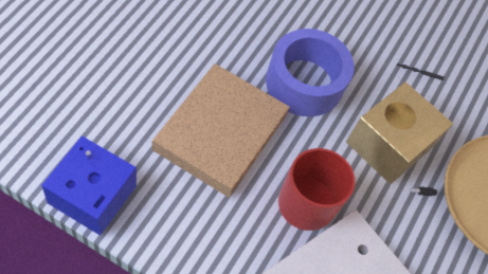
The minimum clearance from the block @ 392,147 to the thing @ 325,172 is 0.07 m.
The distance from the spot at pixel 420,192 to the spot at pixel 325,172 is 0.13 m.
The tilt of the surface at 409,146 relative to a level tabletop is 0 degrees.
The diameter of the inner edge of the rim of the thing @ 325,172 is 0.07 m.
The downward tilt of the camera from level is 58 degrees.
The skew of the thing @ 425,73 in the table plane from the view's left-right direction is 16 degrees.
